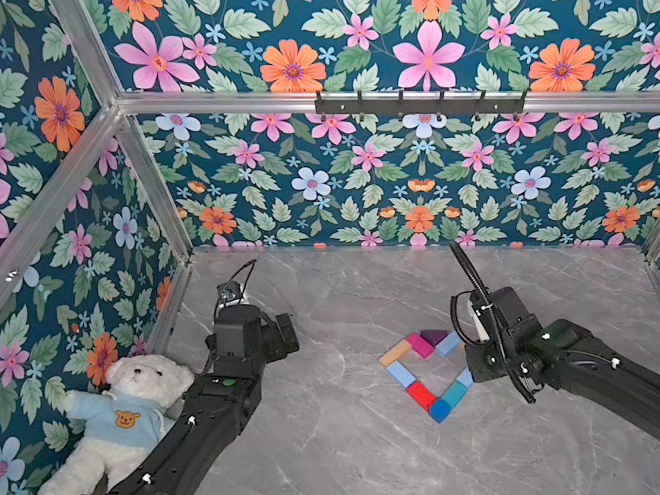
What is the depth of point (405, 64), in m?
0.905
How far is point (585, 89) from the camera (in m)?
0.948
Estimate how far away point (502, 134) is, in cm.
102.9
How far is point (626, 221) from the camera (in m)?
1.210
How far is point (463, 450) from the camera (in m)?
0.907
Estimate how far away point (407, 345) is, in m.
1.031
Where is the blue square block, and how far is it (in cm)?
(439, 408), 94.8 cm
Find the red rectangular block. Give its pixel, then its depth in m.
(419, 393), 0.985 m
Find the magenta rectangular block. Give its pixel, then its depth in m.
(418, 343), 1.038 m
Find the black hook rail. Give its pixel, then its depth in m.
(327, 101), 0.932 m
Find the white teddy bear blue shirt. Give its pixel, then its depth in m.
(119, 421), 0.849 m
